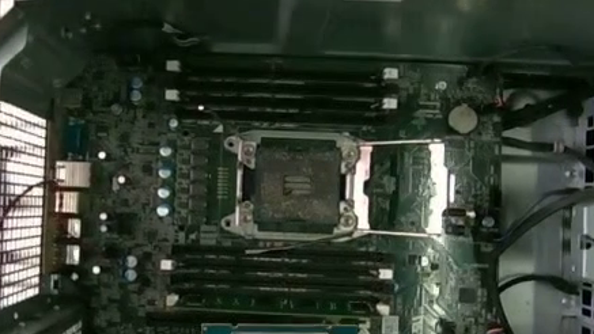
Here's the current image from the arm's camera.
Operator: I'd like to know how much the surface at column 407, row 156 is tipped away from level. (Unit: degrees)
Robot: 4
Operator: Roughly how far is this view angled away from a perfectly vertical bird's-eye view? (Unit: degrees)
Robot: 8
